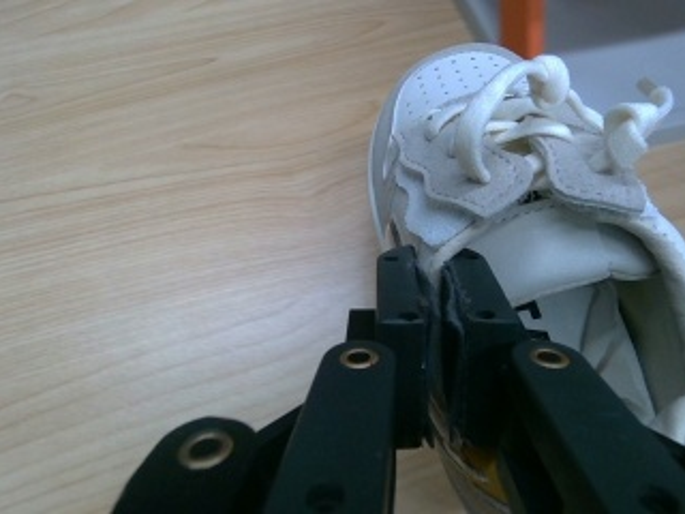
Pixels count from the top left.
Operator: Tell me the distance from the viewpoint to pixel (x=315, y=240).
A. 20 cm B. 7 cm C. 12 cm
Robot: A
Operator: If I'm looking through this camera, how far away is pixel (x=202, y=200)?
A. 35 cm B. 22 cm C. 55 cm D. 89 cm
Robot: B
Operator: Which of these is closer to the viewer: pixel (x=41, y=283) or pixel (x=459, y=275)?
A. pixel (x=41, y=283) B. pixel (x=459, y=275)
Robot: B
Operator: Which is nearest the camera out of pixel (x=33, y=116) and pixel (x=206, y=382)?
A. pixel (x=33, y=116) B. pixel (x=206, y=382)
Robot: B
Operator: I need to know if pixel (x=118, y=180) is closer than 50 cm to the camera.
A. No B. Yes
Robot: B
